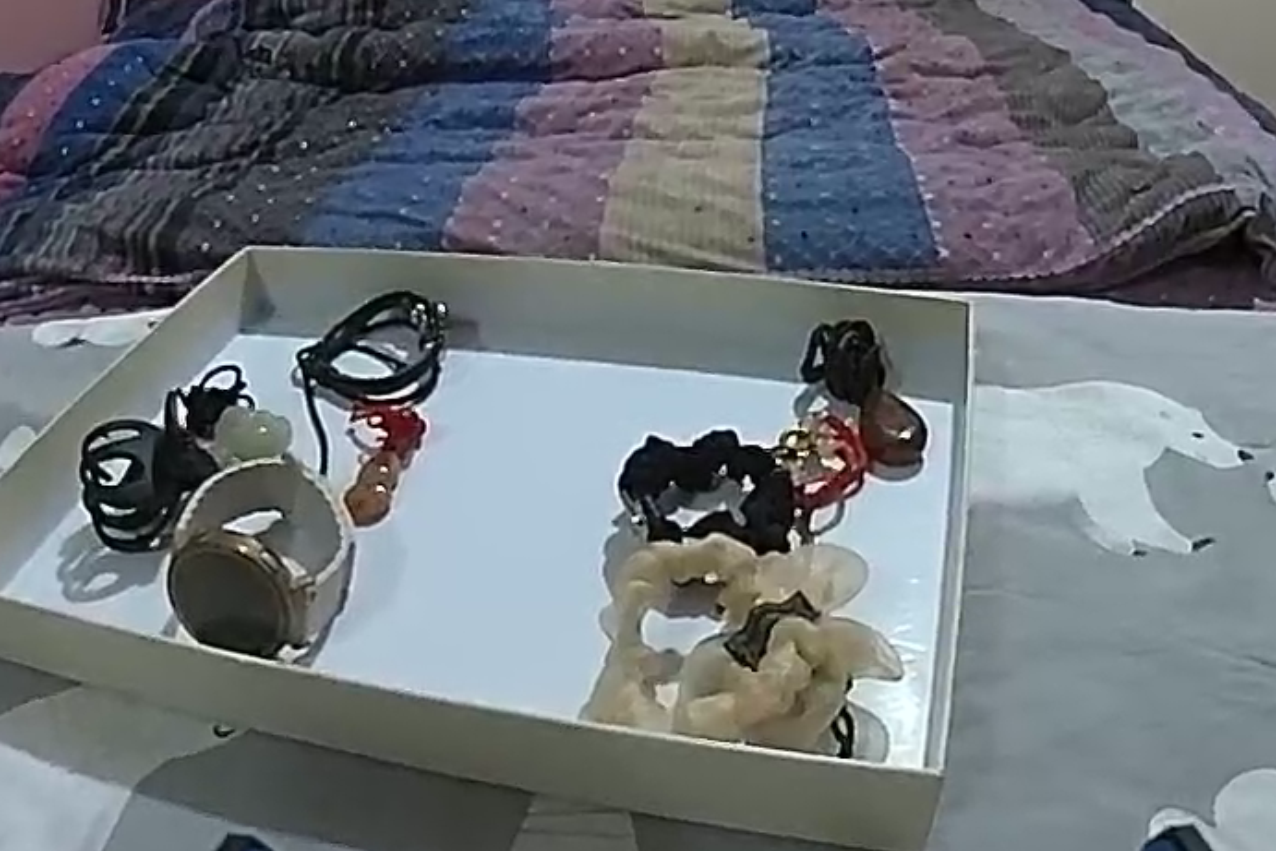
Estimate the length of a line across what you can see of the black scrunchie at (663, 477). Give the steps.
Real span ≈ 5.7 cm
Edge pixels: (619, 478), (793, 496)
Apparent span = √((793 - 619)² + (496 - 478)²) = 175 px
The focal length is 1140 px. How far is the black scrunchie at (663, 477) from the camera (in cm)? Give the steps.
Distance from the camera = focal length · real span / apparent span = 1140 · 5.7 / 175 = 37.1 cm
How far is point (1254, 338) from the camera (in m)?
0.48
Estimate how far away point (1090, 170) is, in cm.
114.8
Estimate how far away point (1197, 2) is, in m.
2.04
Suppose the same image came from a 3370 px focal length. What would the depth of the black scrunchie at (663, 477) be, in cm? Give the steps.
Distance from the camera = focal length · real span / apparent span = 3370 · 5.7 / 175 = 109.8 cm
